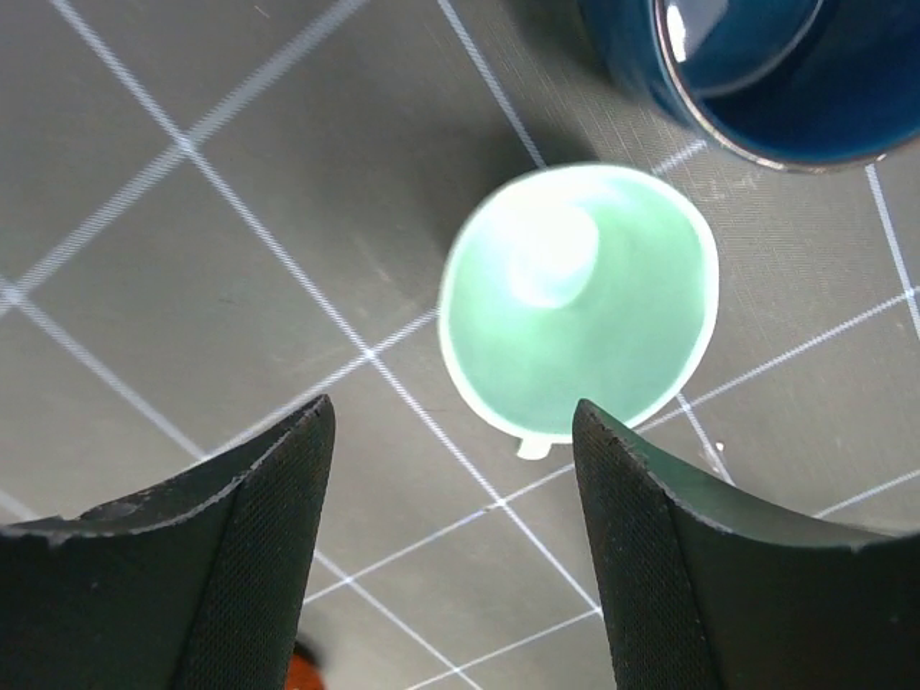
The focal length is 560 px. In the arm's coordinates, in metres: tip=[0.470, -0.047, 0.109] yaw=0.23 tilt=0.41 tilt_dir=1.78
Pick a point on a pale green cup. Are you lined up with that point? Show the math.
Pale green cup: at (580, 286)
Going straight down, the gripper lands at: (452, 357)
Error right in the image ~ 0.052 m
Error up in the image ~ 0.001 m
Image right, in the arm's axes = (cos(yaw), sin(yaw)) = (cos(0.23), sin(0.23)) = (0.974, 0.228)
Image up, in the arm's axes = (-sin(yaw), cos(yaw)) = (-0.228, 0.974)
Move = error right * image right + error up * image up = 0.052 * (0.974, 0.228) + 0.001 * (-0.228, 0.974) = (0.050, 0.013) m
New position = tip + move = (0.470, -0.047) + (0.050, 0.013) = (0.520, -0.034) m
Length of the move = sqrt(0.050**2 + 0.013**2) = 0.052 m
Lined up (within 0.02 m)? 0.052 >= 0.02, so no
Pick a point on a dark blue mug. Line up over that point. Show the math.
Dark blue mug: at (802, 85)
Going straight down, the gripper lands at: (452, 357)
Error right in the image ~ 0.115 m
Error up in the image ~ 0.078 m
Image right, in the arm's axes = (cos(yaw), sin(yaw)) = (cos(0.23), sin(0.23)) = (0.974, 0.228)
Image up, in the arm's axes = (-sin(yaw), cos(yaw)) = (-0.228, 0.974)
Move = error right * image right + error up * image up = 0.115 * (0.974, 0.228) + 0.078 * (-0.228, 0.974) = (0.094, 0.102) m
New position = tip + move = (0.470, -0.047) + (0.094, 0.102) = (0.564, 0.055) m
Length of the move = sqrt(0.094**2 + 0.102**2) = 0.139 m
Lined up before moving (within 0.02 m)? 0.139 >= 0.02, so no
